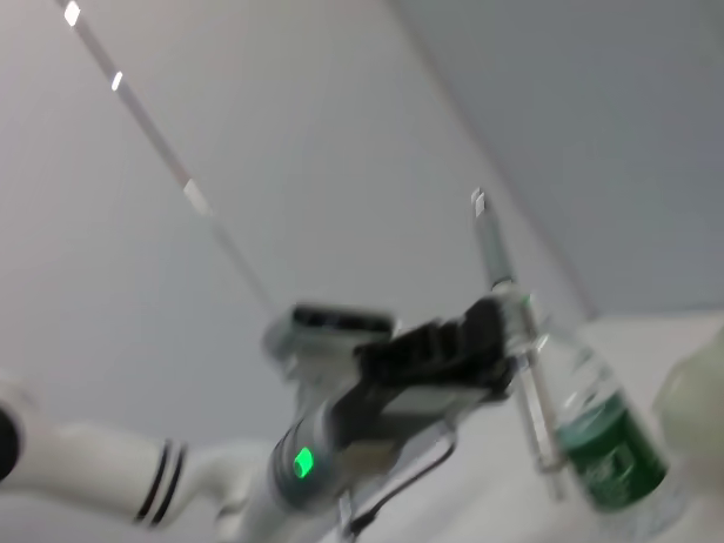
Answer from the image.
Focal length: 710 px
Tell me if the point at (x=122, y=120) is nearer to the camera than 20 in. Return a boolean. False
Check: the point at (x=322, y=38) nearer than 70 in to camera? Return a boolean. True
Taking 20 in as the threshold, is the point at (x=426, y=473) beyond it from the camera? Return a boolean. True
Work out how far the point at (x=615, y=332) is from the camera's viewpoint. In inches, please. The point at (x=615, y=332) is at a depth of 34.7 in.
